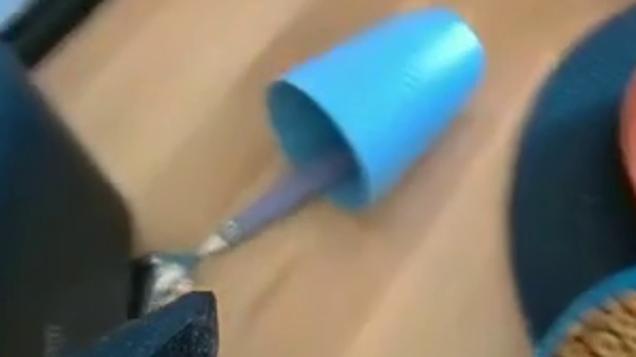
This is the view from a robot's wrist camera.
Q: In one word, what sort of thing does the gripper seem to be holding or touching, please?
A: Utensil
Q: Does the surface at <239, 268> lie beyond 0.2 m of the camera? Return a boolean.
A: true
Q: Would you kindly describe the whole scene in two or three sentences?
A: A blue cup lies on its side on a light wood-toned surface, with a thin purple and silvery item reaching from its opening towards the dark gripper. At the right is a dark round object with something reddish at its edge, and below that is a blue-rimmed item with a bumpy brown area. The picture is rather blurry.
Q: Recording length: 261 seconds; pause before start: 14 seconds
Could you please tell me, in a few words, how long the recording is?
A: 261 seconds
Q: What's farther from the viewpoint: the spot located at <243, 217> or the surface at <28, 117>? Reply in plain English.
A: The spot located at <243, 217>, I'd say.
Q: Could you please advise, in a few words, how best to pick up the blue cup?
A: Grip its sides gently, without squeezing.
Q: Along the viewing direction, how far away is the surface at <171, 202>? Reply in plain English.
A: I'd say 0.381 m.
